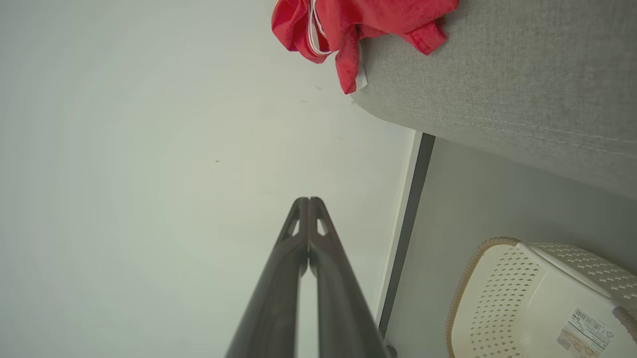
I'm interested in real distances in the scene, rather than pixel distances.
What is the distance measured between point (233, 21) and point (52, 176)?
22.28 inches

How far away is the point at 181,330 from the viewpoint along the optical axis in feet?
2.777

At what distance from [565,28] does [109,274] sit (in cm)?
99.3

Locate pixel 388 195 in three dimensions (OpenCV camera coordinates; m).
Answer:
(0.216, -0.013, 0.731)

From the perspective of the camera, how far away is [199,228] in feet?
2.249

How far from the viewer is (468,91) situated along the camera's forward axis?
171mm

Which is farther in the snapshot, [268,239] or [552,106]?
[268,239]

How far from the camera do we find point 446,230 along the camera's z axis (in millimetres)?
657

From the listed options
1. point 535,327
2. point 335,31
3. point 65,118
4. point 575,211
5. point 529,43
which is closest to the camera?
point 529,43

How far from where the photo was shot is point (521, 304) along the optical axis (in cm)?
44.5

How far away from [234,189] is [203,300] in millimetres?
423

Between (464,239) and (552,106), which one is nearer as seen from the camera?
(552,106)

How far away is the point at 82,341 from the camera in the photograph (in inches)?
31.37

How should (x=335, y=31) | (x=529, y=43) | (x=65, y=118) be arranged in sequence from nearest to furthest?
(x=529, y=43)
(x=335, y=31)
(x=65, y=118)

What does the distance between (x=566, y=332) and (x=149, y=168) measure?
921 millimetres

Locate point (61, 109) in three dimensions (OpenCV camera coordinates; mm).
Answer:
(-562, -200, 501)

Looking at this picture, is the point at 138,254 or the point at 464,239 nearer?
the point at 464,239

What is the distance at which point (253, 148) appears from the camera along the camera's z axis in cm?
61.3

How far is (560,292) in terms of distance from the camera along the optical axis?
385 millimetres

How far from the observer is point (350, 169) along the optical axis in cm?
67.6

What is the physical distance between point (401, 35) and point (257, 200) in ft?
1.845

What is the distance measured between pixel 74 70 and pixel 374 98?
619 mm

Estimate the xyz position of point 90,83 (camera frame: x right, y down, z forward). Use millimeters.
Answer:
(-484, -249, 493)
